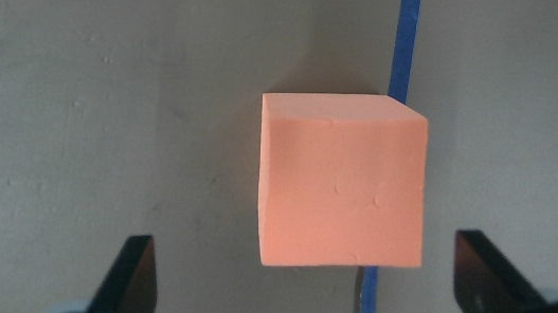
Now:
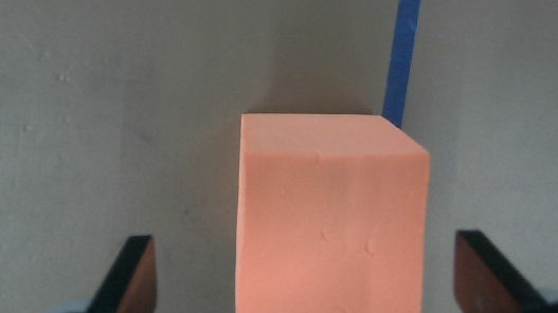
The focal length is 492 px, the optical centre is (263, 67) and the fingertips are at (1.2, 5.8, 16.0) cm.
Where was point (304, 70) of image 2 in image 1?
[318, 54]
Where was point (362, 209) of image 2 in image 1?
[370, 168]
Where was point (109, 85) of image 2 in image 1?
[147, 66]
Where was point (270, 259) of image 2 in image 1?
[291, 210]
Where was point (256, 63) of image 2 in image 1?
[276, 49]
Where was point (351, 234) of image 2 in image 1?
[360, 189]
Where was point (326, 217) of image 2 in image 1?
[339, 174]
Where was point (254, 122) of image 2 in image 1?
[275, 98]
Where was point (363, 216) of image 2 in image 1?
[371, 174]
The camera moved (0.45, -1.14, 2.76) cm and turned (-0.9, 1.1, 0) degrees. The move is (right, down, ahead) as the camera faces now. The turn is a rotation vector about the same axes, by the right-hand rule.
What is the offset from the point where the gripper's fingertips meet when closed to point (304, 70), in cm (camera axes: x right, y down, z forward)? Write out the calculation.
Match in image 1: (318, 54)
Lens distortion: small
Corrected for the turn = (318, 54) rotated by (0.9, -1.1, 0) degrees = (308, 46)
Parallax in y = 46 - 70 = -24 px
Pixels from centre = 46 - 67 = -21 px
Depth = (focal length * move down - pixels from centre * move ahead) / parallax = (492 * (-1.14) - (-21) * 2.76) / (-24) = (-560.88 - (-57.96)) / (-24) = -502.92 / (-24) = 21.0 cm
Right of the camera = (x - centre x) * depth / focal length = (304 - 263) * 21.0 / 492 = 1.8 cm
Down from the camera = (y - centre y) * depth / focal length = (70 - 67) * 21.0 / 492 = 0.1 cm
Offset = (right, down, depth) - fingertips = (1.8, 0.1, 21.0) - (1.2, 5.8, 16.0) = (0.6, -5.7, 5.0) cm
Between the fingers? no
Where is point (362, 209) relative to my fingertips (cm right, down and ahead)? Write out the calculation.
Match in image 1: (370, 168)
Lens distortion: small
Corrected for the turn = (370, 168) rotated by (0.9, -1.1, 0) degrees = (360, 160)
Parallax in y = 160 - 209 = -49 px
Pixels from centre = 160 - 67 = 93 px
Depth = (focal length * move down - pixels from centre * move ahead) / parallax = (492 * (-1.14) - 93 * 2.76) / (-49) = (-560.88 - 256.68) / (-49) = -817.56 / (-49) = 16.7 cm
Right of the camera = (x - centre x) * depth / focal length = (362 - 263) * 16.7 / 492 = 3.4 cm
Down from the camera = (y - centre y) * depth / focal length = (209 - 67) * 16.7 / 492 = 4.8 cm
Offset = (right, down, depth) - fingertips = (3.4, 4.8, 16.7) - (1.2, 5.8, 16.0) = (2.2, -1.0, 0.7) cm
Between the fingers? maybe
